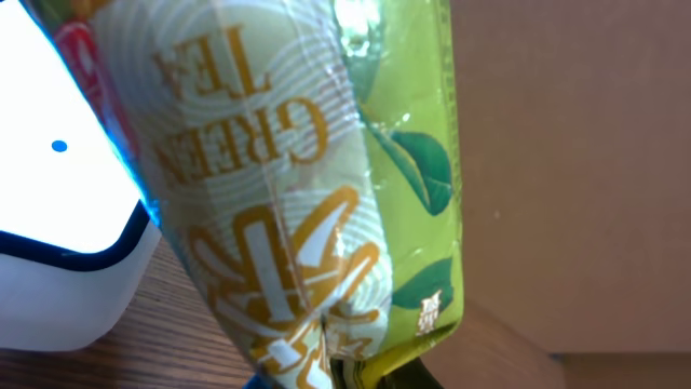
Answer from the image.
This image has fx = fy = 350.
The real-world distance between the spot at 25,363 and the spot at 593,45 is approximately 301 millimeters.
The spot at 504,137 sits 233 millimeters from the camera.
In this image, the depth of the spot at 25,363 is roughly 148 millimeters.
In camera coordinates, the spot at 593,45 has a depth of 175 millimeters.
The depth of the spot at 506,330 is 517 millimeters.
Between the spot at 561,320 and the spot at 436,359, the more distant from the lens is the spot at 561,320.
